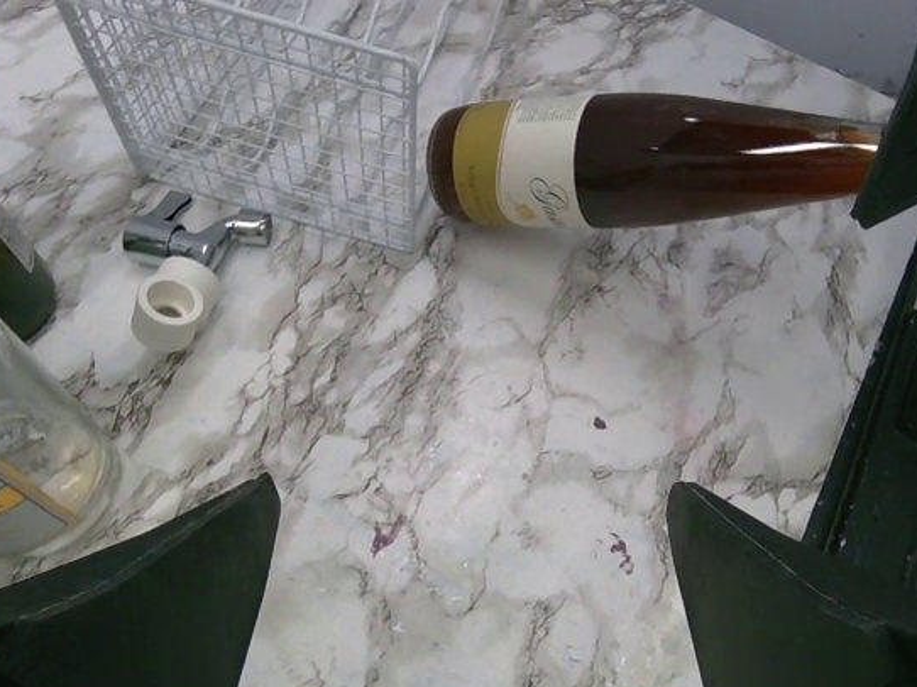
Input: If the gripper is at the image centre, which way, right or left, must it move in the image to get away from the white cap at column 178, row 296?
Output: right
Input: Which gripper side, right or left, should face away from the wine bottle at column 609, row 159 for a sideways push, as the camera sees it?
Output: left
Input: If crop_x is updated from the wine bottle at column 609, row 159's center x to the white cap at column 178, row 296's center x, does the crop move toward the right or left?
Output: left
